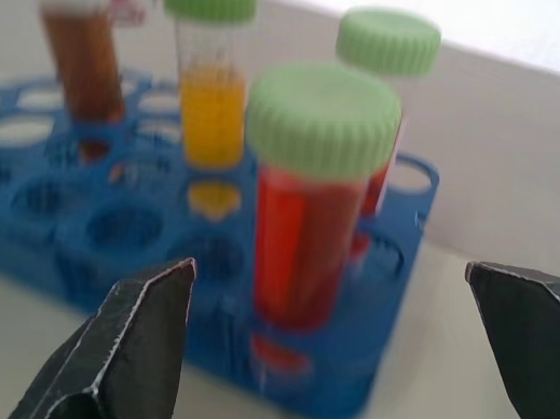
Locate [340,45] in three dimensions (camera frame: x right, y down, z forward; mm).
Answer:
(21, -57, 151)

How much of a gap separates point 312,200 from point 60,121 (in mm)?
178

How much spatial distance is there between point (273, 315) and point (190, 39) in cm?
11.2

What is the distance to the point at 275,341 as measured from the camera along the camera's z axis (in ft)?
0.438

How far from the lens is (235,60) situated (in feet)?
0.600

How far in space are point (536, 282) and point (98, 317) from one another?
0.251ft

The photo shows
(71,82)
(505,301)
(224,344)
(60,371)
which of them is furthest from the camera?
(71,82)

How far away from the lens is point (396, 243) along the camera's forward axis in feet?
0.553

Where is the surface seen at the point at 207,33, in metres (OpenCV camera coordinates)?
(-0.028, -0.068, 0.170)

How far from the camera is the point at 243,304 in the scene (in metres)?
0.142

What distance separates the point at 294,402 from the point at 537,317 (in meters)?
0.108

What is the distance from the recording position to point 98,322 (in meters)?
0.068

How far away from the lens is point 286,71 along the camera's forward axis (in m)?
0.108

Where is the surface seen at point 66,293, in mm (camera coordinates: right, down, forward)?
(-91, 36, 185)

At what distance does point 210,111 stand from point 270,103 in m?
0.098

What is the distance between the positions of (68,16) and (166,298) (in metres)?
0.167

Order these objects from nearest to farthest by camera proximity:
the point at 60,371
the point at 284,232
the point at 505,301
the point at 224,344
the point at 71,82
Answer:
the point at 60,371 → the point at 505,301 → the point at 284,232 → the point at 224,344 → the point at 71,82

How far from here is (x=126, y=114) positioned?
0.233 m

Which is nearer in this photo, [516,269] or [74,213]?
[516,269]

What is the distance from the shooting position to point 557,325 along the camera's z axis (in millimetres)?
69

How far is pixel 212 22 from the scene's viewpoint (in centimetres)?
16.7

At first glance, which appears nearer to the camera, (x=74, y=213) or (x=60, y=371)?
(x=60, y=371)

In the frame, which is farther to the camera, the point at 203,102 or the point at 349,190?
the point at 203,102
